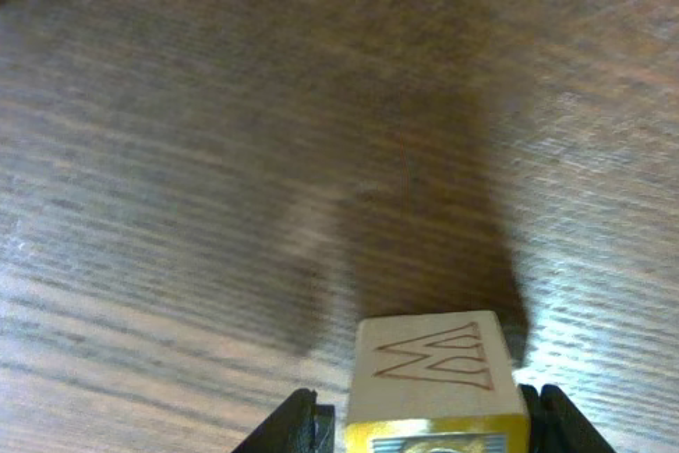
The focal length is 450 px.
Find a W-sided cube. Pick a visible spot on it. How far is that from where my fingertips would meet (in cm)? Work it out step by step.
Where the fingertips would meet: at (395, 415), depth ~ 9.5 cm
W-sided cube: at (438, 423), depth ~ 7.3 cm
Ahead = object depth - fingertip depth = 7.3 - 9.5 = -2.2 cm
Right of the fingertips ~ 0.7 cm
Down from the fingertips ~ -0.7 cm
Distance = sqrt(ahead**2 + right**2 + down**2) = sqrt((-2.2)**2 + 0.7**2 + (-0.7)**2) = 2.4 cm
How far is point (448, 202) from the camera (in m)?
0.09
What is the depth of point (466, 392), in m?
0.08
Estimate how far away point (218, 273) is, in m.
0.10
